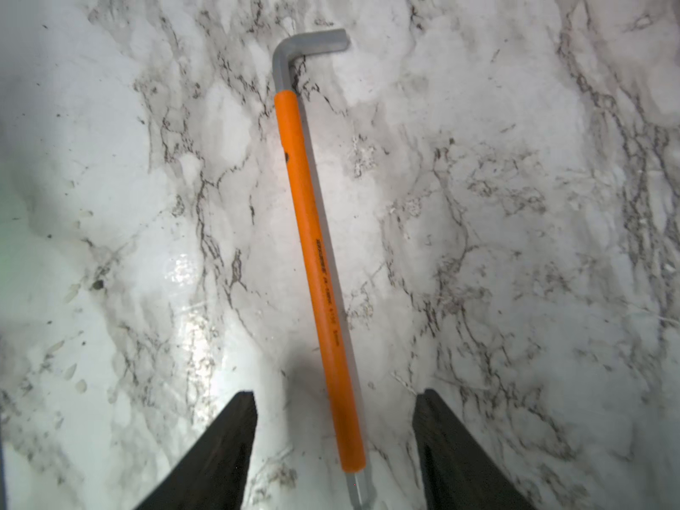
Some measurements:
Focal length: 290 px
the depth at point <347, 79>? approximately 14.8 cm
the depth at point <380, 22>? approximately 15.4 cm
the depth at point <177, 85>? approximately 14.3 cm
